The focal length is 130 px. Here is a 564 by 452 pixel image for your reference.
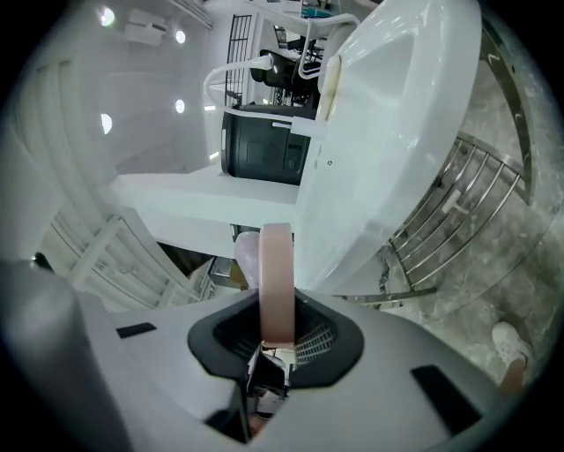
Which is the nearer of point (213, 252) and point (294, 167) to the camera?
point (294, 167)

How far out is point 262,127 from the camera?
750 millimetres

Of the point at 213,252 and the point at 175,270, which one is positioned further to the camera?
the point at 175,270

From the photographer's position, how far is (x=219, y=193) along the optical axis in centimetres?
70.7

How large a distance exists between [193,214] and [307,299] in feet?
3.175

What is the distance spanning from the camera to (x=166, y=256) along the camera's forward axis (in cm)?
186.3

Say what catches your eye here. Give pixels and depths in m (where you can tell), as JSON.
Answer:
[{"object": "steel rack", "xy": [458, 211]}, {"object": "sink", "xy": [397, 133]}, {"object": "soap dish", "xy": [276, 282], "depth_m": 0.087}]

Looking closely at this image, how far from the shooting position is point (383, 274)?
80.6cm

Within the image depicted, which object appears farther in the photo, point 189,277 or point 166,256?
point 189,277

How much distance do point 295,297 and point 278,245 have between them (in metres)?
0.039

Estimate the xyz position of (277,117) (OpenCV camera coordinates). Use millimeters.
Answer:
(-15, -346, 362)

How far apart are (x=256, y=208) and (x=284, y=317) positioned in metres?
0.694

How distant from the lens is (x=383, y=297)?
1.361ft

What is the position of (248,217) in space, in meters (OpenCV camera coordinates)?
(-0.205, -0.044, 0.790)

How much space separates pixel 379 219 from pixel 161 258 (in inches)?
107.91

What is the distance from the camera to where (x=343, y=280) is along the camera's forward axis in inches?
8.48

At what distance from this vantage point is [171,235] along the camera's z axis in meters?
1.615

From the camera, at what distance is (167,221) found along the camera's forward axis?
1.787m
